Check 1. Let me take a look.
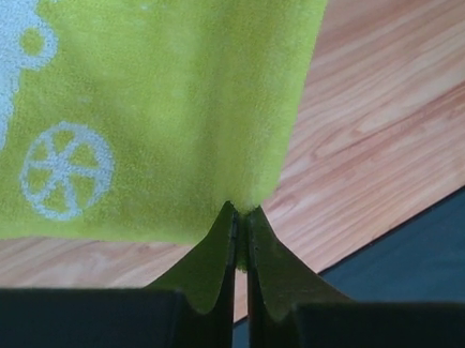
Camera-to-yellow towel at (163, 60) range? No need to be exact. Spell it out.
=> fifteen centimetres
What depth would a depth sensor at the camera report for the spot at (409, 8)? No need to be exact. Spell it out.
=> nineteen centimetres
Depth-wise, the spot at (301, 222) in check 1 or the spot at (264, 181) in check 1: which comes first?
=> the spot at (264, 181) in check 1
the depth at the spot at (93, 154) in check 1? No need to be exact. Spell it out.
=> sixteen centimetres
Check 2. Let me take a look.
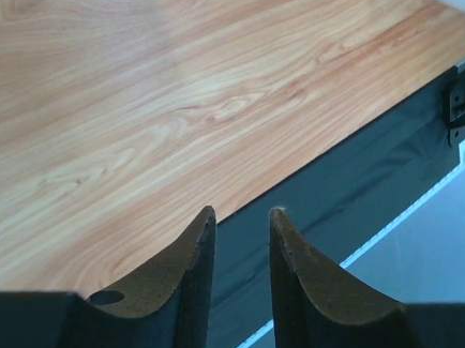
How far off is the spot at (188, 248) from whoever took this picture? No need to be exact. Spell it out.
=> ten centimetres
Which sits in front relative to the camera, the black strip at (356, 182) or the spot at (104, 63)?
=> the spot at (104, 63)
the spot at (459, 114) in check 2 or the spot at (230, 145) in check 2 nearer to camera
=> the spot at (230, 145) in check 2
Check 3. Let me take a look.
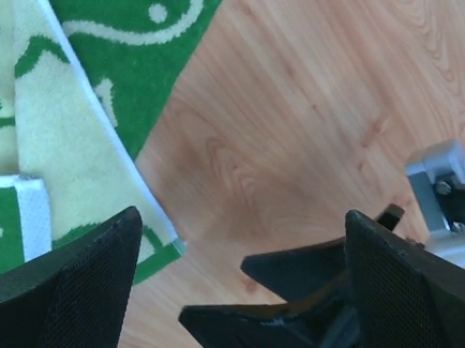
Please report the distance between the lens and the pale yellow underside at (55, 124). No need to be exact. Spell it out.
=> twenty-five centimetres
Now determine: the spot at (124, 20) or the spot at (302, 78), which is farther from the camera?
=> the spot at (302, 78)
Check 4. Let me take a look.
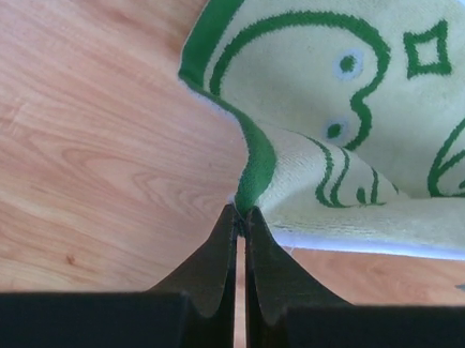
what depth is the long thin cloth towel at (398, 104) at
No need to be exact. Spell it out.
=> twenty-seven centimetres
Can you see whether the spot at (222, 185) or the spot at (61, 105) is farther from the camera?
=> the spot at (222, 185)
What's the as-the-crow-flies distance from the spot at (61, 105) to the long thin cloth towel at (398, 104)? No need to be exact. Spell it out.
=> twenty-one centimetres
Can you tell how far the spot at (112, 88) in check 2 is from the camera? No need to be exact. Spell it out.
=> twenty-two centimetres
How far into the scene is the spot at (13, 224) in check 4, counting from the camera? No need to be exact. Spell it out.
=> twenty-six centimetres
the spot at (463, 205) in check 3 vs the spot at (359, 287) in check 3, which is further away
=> the spot at (463, 205) in check 3
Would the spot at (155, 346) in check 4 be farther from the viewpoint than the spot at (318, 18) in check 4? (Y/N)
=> N
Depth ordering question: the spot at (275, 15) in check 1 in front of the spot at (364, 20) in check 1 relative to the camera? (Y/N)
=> Y
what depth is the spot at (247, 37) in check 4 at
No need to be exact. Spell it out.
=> twenty-two centimetres
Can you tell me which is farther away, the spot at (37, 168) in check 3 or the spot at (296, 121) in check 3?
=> the spot at (296, 121) in check 3
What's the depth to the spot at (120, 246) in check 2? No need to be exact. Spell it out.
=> twenty-six centimetres
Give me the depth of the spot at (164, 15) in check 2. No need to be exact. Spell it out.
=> twenty-three centimetres
